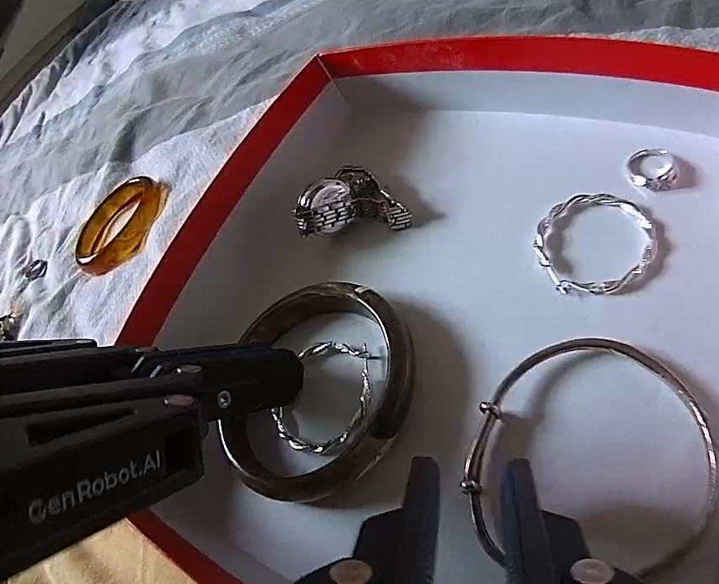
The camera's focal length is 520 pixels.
<question>Work out how far the point at (x=656, y=213) is from the camera's viewpoint. (Unit: millimetres) Just the number.</question>
<answer>148</answer>
<question>The point at (x=631, y=206): less than 400 millimetres from camera? Reply YES or NO.</question>
<answer>YES</answer>
<question>How far is the point at (x=466, y=19) from where the picture was taken? (Unit: millimetres) Just the number.</question>
<answer>269</answer>
<question>What is the distance between the point at (x=39, y=365) and the point at (x=122, y=214), measured point to point? (Unit: millimetres) Just the number.</question>
<answer>217</answer>
